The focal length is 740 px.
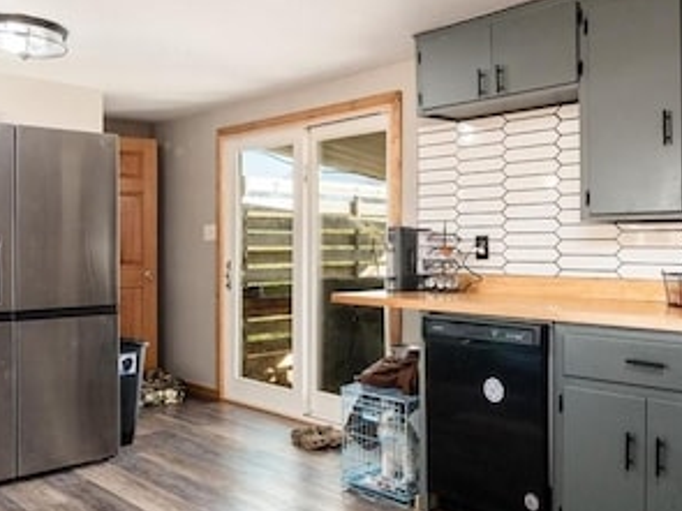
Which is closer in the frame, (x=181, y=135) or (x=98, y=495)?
(x=98, y=495)

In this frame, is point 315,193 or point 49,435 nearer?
point 49,435

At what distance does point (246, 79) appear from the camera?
486cm

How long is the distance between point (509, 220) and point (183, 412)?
9.55 ft

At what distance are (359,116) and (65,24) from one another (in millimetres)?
1642

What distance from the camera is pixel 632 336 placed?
7.91 feet

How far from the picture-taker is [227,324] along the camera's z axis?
18.6 feet

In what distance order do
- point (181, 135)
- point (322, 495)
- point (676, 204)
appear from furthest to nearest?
point (181, 135) > point (322, 495) > point (676, 204)

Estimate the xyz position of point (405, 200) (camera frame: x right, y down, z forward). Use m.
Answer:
(0.38, -0.31, 4.22)

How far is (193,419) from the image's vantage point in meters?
5.12

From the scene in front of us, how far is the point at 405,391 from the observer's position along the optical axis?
341 cm

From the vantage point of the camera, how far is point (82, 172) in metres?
4.07

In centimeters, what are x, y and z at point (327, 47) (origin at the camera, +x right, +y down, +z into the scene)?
(-6, -109, 405)

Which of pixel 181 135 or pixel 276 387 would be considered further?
pixel 181 135

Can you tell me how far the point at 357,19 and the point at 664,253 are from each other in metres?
1.76

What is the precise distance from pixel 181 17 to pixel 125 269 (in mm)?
2836

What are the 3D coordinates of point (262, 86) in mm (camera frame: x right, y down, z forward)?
(-487, -1083, 5030)

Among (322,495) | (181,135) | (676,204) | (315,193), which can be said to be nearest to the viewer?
(676,204)

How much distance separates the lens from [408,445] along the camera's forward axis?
3310mm

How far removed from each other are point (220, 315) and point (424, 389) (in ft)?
9.31

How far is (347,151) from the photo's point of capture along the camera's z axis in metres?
4.77

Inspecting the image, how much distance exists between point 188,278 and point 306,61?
2.41 metres

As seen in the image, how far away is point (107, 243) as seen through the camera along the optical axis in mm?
4167
